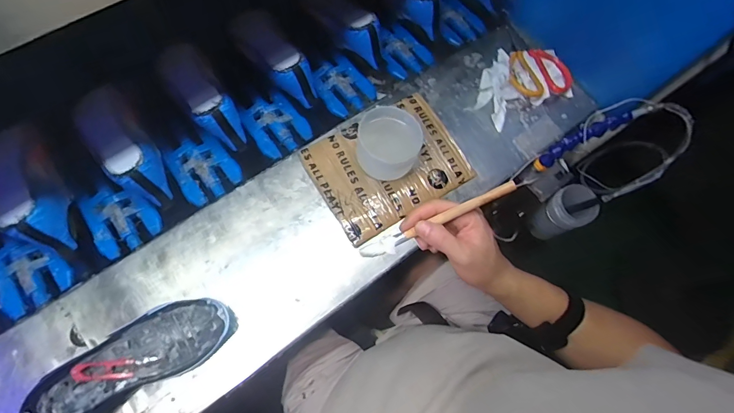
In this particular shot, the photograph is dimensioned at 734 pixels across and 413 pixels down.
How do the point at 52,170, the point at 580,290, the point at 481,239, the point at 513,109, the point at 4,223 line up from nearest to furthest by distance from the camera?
the point at 481,239, the point at 4,223, the point at 52,170, the point at 513,109, the point at 580,290

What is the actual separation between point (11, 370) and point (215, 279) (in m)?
0.268

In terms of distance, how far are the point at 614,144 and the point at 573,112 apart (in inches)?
5.25

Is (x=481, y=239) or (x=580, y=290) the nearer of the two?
(x=481, y=239)

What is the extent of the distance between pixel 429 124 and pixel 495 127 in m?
0.122

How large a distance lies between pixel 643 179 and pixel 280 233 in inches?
24.30

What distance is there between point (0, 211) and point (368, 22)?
0.597 metres

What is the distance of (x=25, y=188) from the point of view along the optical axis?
525 mm

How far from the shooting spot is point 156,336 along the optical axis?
1.661ft

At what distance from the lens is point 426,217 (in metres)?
0.419

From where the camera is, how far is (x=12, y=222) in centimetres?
49.5

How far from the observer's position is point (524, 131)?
0.678m

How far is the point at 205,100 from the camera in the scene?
1.920 ft

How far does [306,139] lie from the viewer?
672 mm

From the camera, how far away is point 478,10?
795mm

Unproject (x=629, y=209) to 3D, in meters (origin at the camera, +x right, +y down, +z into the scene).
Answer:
(0.654, 0.007, 0.958)

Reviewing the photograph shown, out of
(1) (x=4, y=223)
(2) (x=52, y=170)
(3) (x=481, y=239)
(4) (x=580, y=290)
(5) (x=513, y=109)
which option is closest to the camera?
(3) (x=481, y=239)

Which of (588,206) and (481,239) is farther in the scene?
(588,206)

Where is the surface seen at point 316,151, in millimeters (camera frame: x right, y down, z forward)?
(-81, -88, 615)

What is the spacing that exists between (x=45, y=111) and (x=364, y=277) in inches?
24.44

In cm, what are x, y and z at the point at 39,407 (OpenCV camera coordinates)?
(-38.8, 23.9, 45.6)

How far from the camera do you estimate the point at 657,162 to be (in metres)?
0.753

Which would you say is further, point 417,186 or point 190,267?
point 417,186
